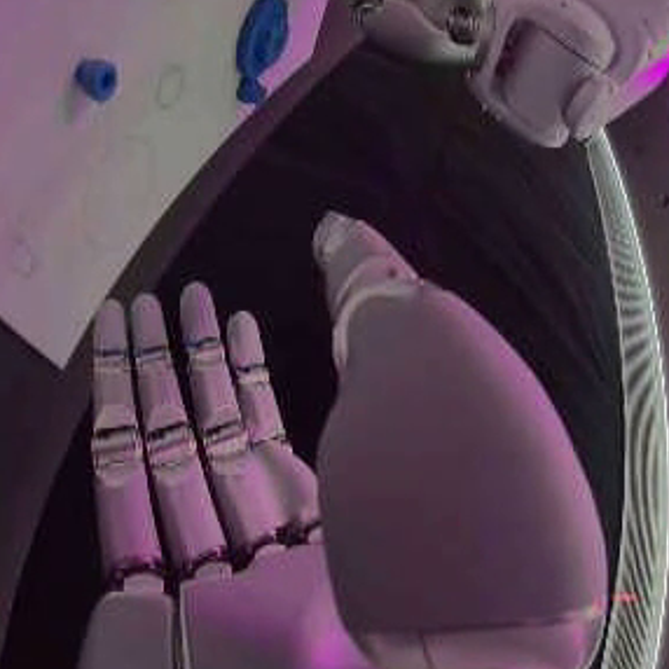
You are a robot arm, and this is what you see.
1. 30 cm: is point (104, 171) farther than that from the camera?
no
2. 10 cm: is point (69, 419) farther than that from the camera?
yes
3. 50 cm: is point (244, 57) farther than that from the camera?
no
